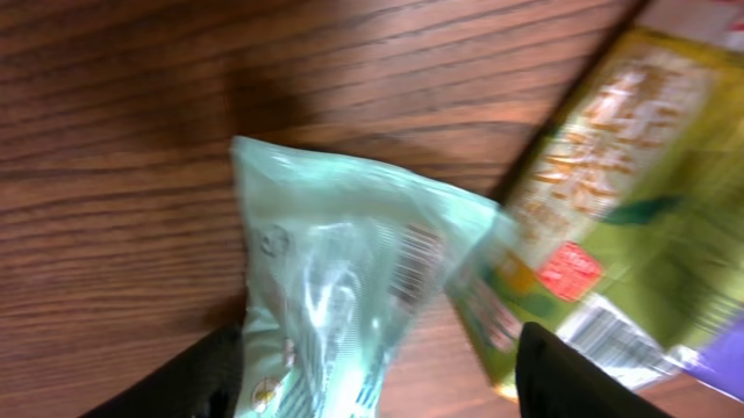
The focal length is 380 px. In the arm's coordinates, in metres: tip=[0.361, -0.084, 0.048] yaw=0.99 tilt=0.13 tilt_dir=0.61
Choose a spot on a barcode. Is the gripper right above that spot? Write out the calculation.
Barcode: pixel (415, 261)
Going straight down, the gripper lands at: (357, 246)
Offset right in the picture ≈ 0.021 m
Offset up in the picture ≈ -0.007 m
Picture right, in the arm's axes = (cos(yaw), sin(yaw)) = (cos(0.99), sin(0.99)) = (0.549, 0.836)
Picture up, in the arm's axes = (-sin(yaw), cos(yaw)) = (-0.836, 0.549)
Move = offset right × picture right + offset up × picture up = 0.021 × (0.549, 0.836) + (-0.007) × (-0.836, 0.549) = (0.017, 0.014) m
New position = tip + move = (0.361, -0.084) + (0.017, 0.014) = (0.378, -0.070) m
Length of the move = √(0.017² + 0.014²) = 0.022 m
Lined up (within 0.02 m)? 0.022 ≥ 0.02, so no
